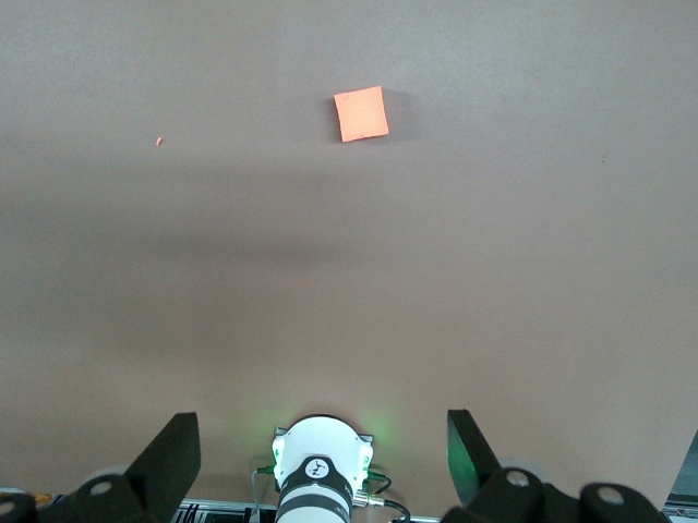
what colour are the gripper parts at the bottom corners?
black
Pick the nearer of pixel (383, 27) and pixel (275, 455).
pixel (383, 27)
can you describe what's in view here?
a mostly bare, greyish-beige surface has a small square-ish orange piece on it and a tiny orange bit off to the left. along the bottom edge there's a white and dark rounded device with cables, with black gripper parts on either side.
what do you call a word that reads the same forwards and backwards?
it's called a palindrome.
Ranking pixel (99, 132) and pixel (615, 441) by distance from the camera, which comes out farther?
pixel (615, 441)
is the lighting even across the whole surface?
no, there are soft shadows
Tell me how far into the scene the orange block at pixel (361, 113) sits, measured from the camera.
approx. 54.7 cm
